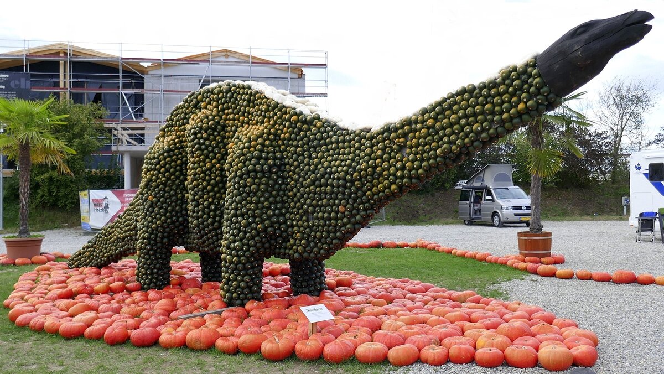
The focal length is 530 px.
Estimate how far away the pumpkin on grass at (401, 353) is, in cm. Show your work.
Edges: (387, 358), (419, 352)
Physical span ≈ 28.2 cm
Span in the image = √((419 − 387)² + (358 − 352)²) = 33 px
Distance from the camera = focal length × physical span ÷ span in the image = 530 × 28.2 ÷ 33 = 452.9 cm
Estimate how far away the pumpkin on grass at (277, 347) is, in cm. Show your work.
Edges: (260, 348), (294, 348)
Physical span ≈ 31.0 cm
Span in the image = 294 − 260 = 34 px
Distance from the camera = focal length × physical span ÷ span in the image = 530 × 31.0 ÷ 34 = 483.2 cm
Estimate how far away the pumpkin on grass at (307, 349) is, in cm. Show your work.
Edges: (294, 349), (323, 349)
Physical span ≈ 26.1 cm
Span in the image = 323 − 294 = 29 px
Distance from the camera = focal length × physical span ÷ span in the image = 530 × 26.1 ÷ 29 = 477.0 cm
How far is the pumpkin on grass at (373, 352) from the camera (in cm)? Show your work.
Edges: (354, 352), (387, 352)
Physical span ≈ 29.5 cm
Span in the image = 387 − 354 = 33 px
Distance from the camera = focal length × physical span ÷ span in the image = 530 × 29.5 ÷ 33 = 473.8 cm
